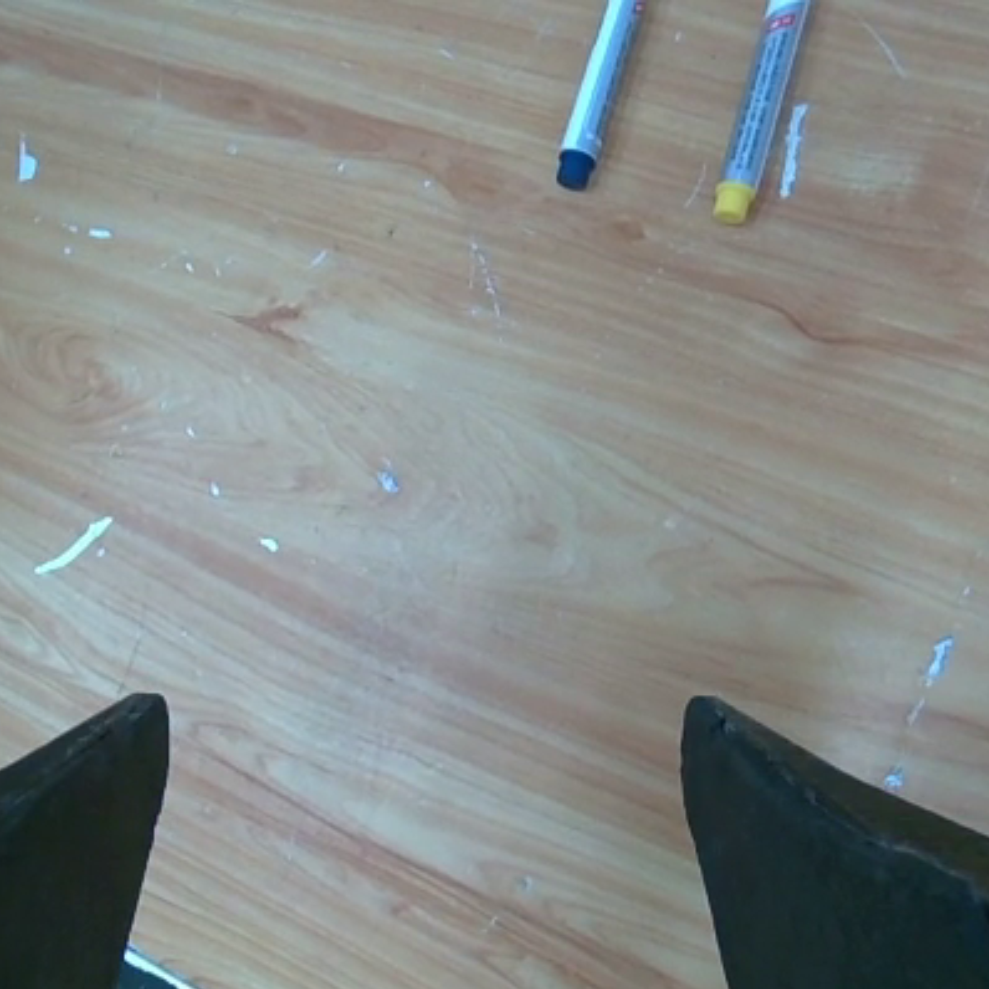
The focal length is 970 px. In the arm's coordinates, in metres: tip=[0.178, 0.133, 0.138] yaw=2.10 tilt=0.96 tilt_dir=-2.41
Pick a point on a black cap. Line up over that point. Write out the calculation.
Black cap: at (577, 162)
Going straight down, the gripper lands at: (534, 686)
Offset right in the picture ≈ 0.015 m
Offset up in the picture ≈ 0.147 m
Picture right, in the arm's axes = (cos(yaw), sin(yaw)) = (cos(2.10), sin(2.10)) = (-0.505, 0.863)
Picture up, in the arm's axes = (-sin(yaw), cos(yaw)) = (-0.863, -0.505)
Move = offset right * picture right + offset up * picture up = 0.015 * (-0.505, 0.863) + 0.147 * (-0.863, -0.505) = (-0.134, -0.061) m
New position = tip + move = (0.178, 0.133) + (-0.134, -0.061) = (0.044, 0.072) m
Length of the move = sqrt((-0.134)^2 + (-0.061)^2) = 0.147 m
Lined up already (within 0.02 m)? 0.147 >= 0.02, so no
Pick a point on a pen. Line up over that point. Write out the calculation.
Pen: at (761, 113)
Going straight down, the gripper lands at: (534, 686)
Offset right in the picture ≈ 0.064 m
Offset up in the picture ≈ 0.153 m
Picture right, in the arm's axes = (cos(yaw), sin(yaw)) = (cos(2.10), sin(2.10)) = (-0.505, 0.863)
Picture up, in the arm's axes = (-sin(yaw), cos(yaw)) = (-0.863, -0.505)
Move = offset right * picture right + offset up * picture up = 0.064 * (-0.505, 0.863) + 0.153 * (-0.863, -0.505) = (-0.164, -0.022) m
New position = tip + move = (0.178, 0.133) + (-0.164, -0.022) = (0.014, 0.111) m
Length of the move = sqrt((-0.164)^2 + (-0.022)^2) = 0.165 m
Lined up already (within 0.02 m)? 0.165 >= 0.02, so no
